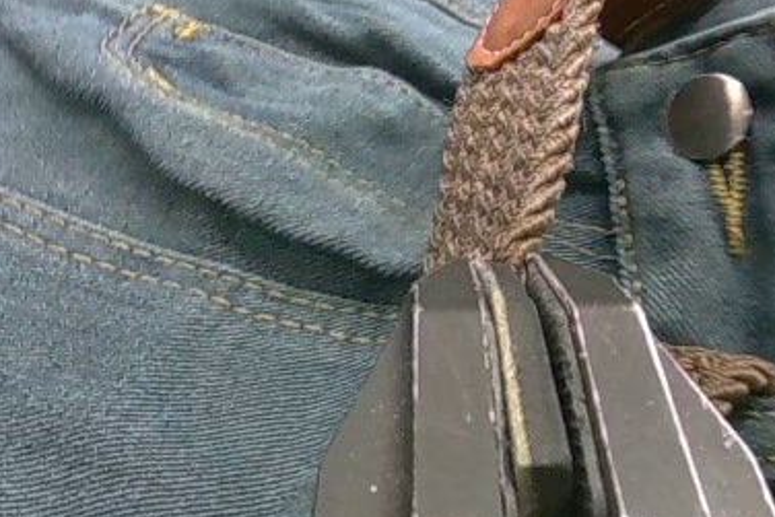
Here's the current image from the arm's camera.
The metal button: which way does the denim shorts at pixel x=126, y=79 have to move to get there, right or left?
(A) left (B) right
B
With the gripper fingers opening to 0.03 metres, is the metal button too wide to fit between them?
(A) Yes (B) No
B
